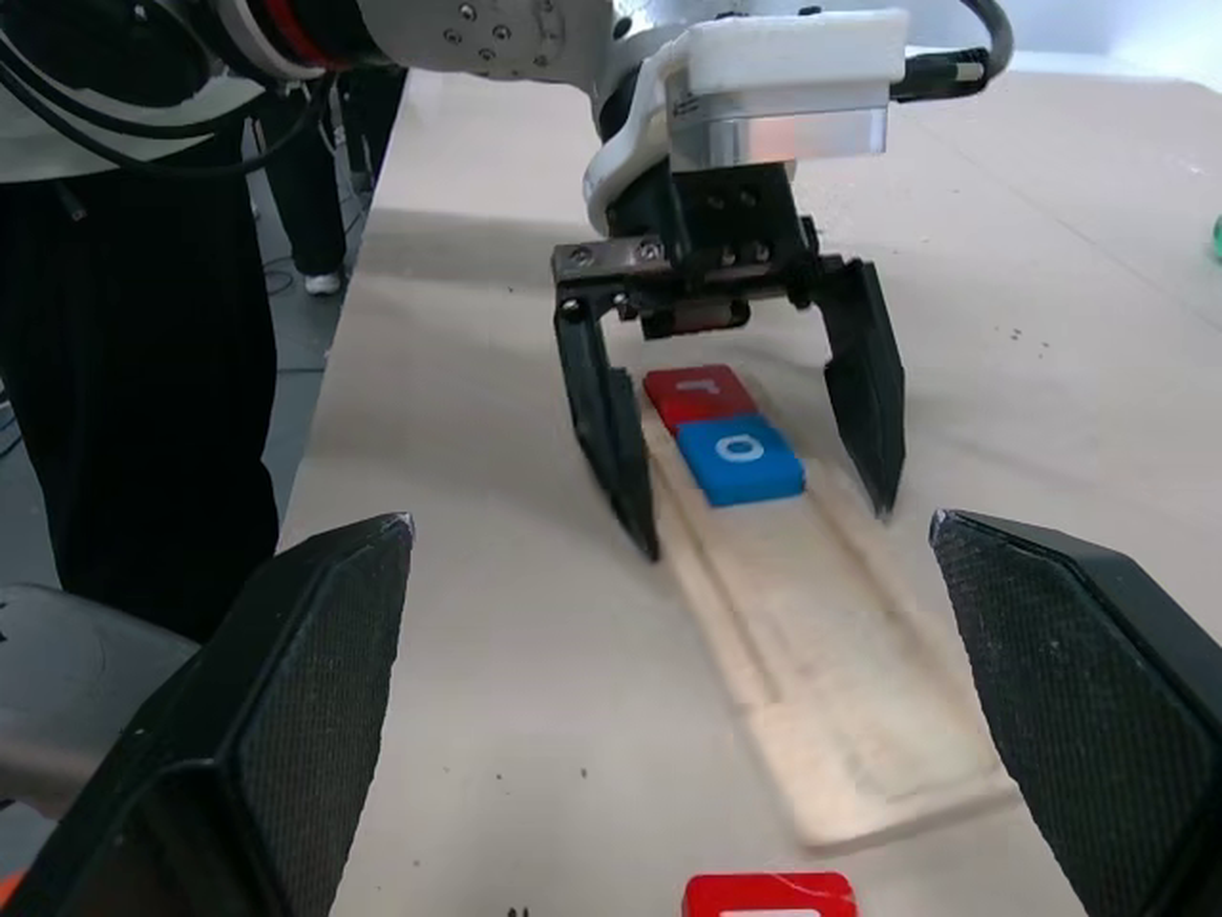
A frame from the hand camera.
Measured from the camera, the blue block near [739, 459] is 22.4 centimeters away.
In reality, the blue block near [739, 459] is 3.1 centimeters wide.
